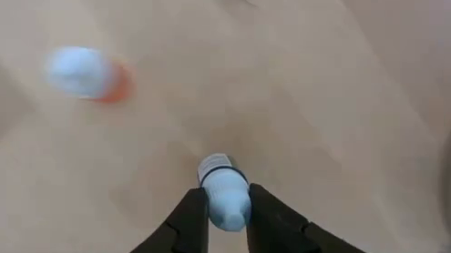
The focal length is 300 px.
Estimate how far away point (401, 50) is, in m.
0.14
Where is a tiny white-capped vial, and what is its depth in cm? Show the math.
Position in the image: (223, 181)
Opposite edges: (208, 197), (248, 186)
Span in pixels = sqrt((248 - 208)^2 + (197 - 186)^2) = 41 px
Real span ≈ 1.4 cm
Depth = focal length * real span / span in pixels = 300 * 1.4 / 41 = 10.2 cm
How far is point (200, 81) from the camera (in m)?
0.14
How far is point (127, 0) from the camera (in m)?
0.13
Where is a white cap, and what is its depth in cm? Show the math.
Position in the image: (79, 68)
Opposite edges: (76, 94), (83, 47)
Span in pixels = sqrt((83 - 76)^2 + (94 - 47)^2) = 48 px
Real span ≈ 1.5 cm
Depth = focal length * real span / span in pixels = 300 * 1.5 / 48 = 9.4 cm
